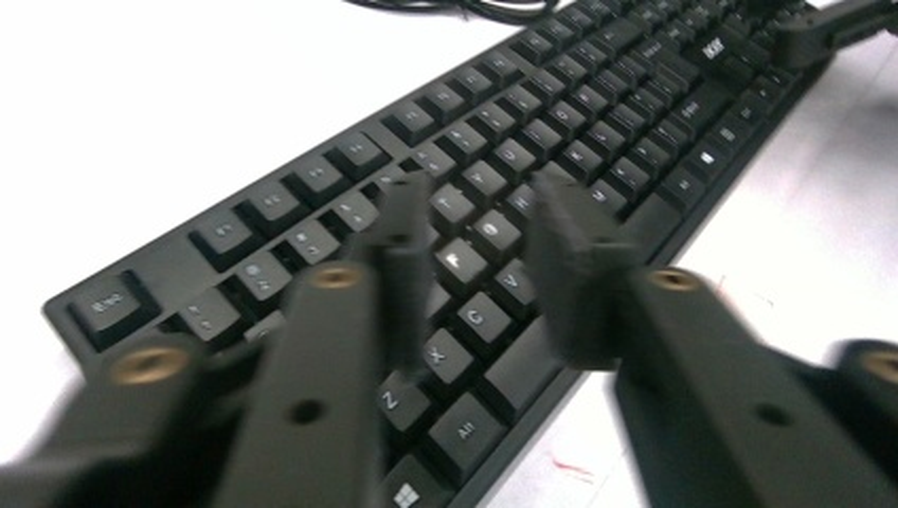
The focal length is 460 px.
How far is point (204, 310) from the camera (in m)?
0.136
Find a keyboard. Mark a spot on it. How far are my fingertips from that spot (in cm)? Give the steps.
Where the fingertips would meet: at (469, 234), depth ~ 10.8 cm
Keyboard: at (632, 98), depth ~ 21.8 cm
Forward = object depth - fingertip depth = 21.8 - 10.8 = 11.0 cm
Right of the fingertips ~ 8.2 cm
Down from the fingertips ~ -7.0 cm
Distance = sqrt(forward**2 + right**2 + down**2) = sqrt(11.0**2 + 8.2**2 + (-7.0)**2) = 15.4 cm
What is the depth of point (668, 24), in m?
0.258
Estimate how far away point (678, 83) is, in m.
0.233
